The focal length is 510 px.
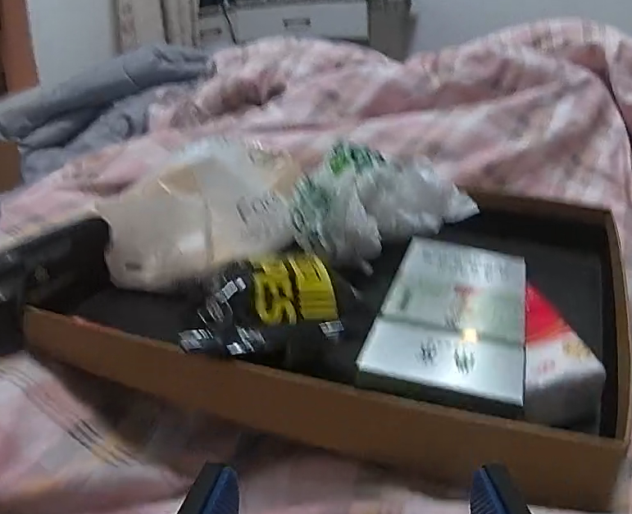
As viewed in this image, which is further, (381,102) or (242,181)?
(381,102)

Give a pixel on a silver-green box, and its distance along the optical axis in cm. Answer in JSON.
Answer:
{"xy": [449, 323], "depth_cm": 16.6}

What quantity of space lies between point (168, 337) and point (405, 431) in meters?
0.14

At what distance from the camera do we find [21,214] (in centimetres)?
33.1

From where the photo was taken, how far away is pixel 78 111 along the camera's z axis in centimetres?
88.5

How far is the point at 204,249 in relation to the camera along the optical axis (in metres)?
0.27

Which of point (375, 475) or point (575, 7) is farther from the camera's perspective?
point (575, 7)

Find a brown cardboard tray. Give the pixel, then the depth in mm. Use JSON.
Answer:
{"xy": [322, 401], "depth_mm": 153}

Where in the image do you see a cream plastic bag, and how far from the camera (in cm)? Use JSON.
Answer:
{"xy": [191, 220], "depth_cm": 26.5}

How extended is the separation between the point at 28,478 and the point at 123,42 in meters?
1.79

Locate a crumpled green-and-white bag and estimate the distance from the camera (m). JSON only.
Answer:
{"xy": [371, 196], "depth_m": 0.268}

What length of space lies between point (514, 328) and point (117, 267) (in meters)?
0.23

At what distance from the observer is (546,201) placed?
0.937 ft

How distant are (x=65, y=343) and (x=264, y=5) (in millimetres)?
1817

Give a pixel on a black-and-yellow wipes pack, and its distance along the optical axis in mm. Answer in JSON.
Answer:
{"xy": [285, 294], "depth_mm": 182}

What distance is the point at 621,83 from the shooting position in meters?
0.51

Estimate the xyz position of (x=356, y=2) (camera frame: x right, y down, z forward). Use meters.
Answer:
(0.125, -0.890, 1.592)

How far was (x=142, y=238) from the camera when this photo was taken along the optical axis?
27.6cm

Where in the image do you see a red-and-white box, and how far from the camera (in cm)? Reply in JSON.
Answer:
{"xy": [560, 364], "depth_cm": 15.6}

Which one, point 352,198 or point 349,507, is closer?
point 349,507

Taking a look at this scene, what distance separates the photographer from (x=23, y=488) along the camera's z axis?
0.16 metres

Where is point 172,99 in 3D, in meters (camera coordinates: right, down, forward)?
(-0.215, -0.243, 0.722)

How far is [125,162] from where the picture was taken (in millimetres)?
419
